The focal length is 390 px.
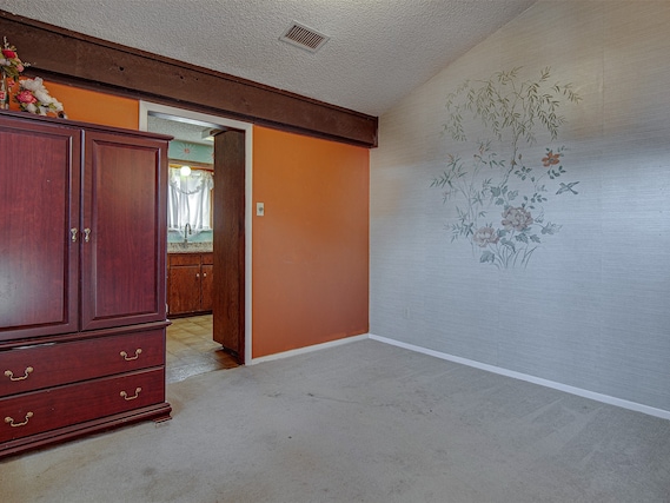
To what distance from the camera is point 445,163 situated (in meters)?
3.95

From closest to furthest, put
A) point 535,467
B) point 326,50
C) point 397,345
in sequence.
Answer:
point 535,467 < point 326,50 < point 397,345

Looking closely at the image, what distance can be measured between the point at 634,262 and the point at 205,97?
353 cm

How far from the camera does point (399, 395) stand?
9.86 ft

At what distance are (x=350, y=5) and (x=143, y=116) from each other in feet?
5.80

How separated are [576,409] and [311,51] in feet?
11.3

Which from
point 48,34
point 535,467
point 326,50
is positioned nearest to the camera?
point 535,467

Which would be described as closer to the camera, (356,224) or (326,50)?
(326,50)

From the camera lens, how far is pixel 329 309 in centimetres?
437

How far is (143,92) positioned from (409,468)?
3.10 metres

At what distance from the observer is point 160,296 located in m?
2.59

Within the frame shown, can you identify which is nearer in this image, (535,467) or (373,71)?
(535,467)

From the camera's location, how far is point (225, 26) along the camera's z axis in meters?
2.88

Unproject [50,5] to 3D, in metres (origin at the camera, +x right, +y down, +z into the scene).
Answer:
(-1.76, -1.52, 2.45)

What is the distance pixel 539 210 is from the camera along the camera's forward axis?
3271mm

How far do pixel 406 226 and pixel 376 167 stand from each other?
0.87 meters

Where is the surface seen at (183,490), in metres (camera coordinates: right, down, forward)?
(-0.71, 1.13, 1.86)

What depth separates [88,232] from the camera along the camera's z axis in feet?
7.66

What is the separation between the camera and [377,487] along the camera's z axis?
190 cm

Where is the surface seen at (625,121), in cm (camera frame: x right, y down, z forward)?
(208, -93, 279)

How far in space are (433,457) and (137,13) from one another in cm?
332

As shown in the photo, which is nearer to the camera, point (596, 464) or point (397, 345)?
point (596, 464)

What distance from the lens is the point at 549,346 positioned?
3.21 metres
